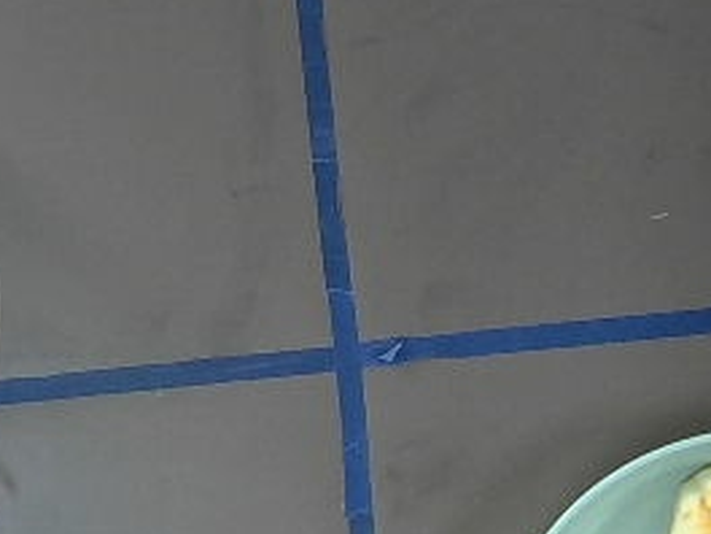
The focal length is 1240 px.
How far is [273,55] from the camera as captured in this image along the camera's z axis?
481mm

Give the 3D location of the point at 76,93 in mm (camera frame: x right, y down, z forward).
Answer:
(-107, -67, 480)

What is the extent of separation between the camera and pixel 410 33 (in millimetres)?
481

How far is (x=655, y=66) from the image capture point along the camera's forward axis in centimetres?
48.3

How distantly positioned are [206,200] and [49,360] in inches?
3.43

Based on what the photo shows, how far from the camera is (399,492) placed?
1.589ft

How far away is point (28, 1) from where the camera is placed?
479 millimetres

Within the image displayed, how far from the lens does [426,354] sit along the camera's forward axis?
19.04 inches

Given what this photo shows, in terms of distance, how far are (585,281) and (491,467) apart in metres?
0.081

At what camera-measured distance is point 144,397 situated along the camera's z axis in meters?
0.482

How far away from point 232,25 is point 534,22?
0.115 m

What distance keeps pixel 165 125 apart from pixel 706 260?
0.214m

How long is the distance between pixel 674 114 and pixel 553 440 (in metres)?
0.133

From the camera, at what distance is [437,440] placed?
484 mm

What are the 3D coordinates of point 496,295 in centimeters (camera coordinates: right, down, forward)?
(5.5, 1.1, 48.4)

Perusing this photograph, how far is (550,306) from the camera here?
484 millimetres

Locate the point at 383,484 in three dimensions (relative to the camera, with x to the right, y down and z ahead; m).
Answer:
(0.011, 0.085, 0.484)

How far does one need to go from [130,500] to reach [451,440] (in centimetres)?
12.8
